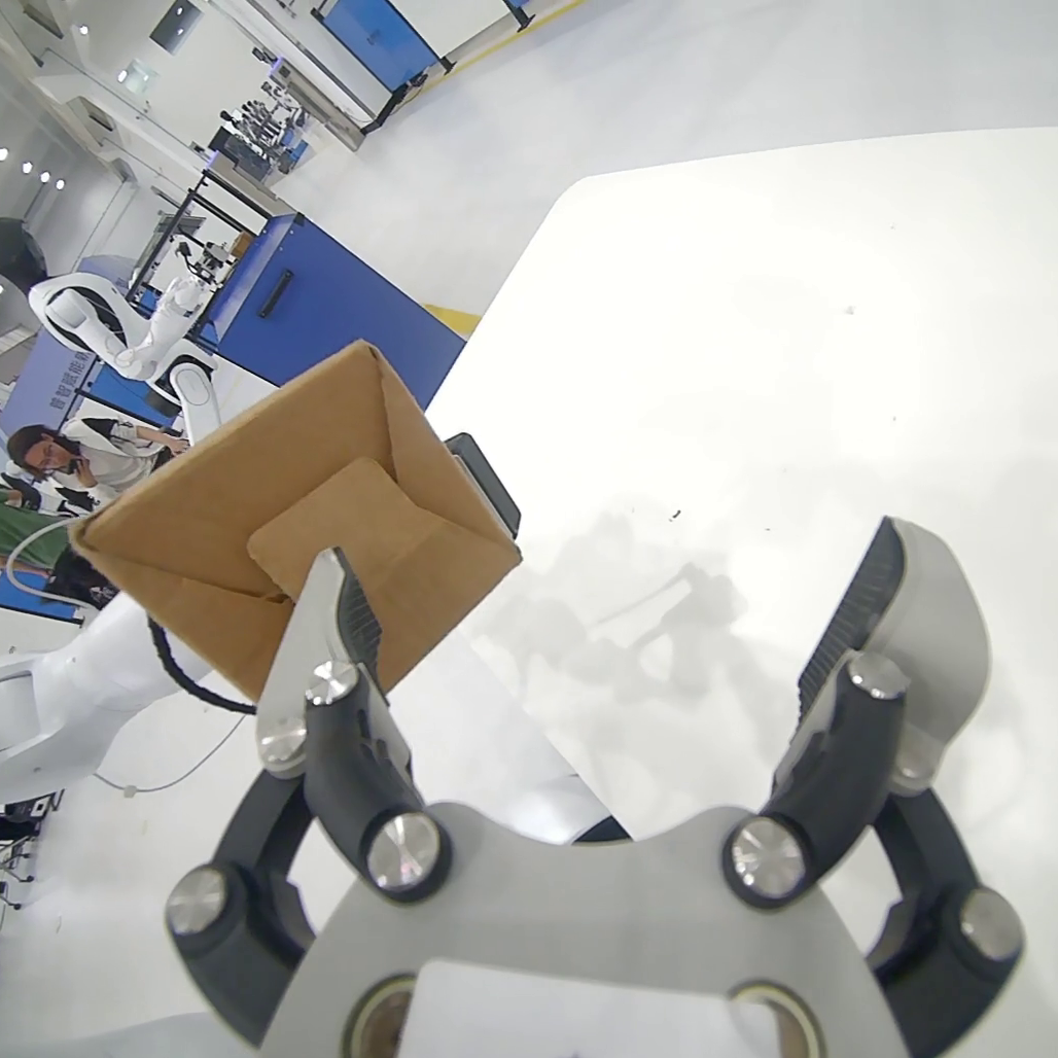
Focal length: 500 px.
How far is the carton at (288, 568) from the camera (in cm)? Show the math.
Actual span ≈ 8.7 cm
Edges: (184, 642), (452, 454)
Apparent span = √((452 - 184)² + (642 - 454)²) = 327 px
Distance from the camera = focal length × actual span / apparent span = 500 × 8.7 / 327 = 13.3 cm
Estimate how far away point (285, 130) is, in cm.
512.8
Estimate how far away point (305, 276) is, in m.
1.209
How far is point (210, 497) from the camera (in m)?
0.118
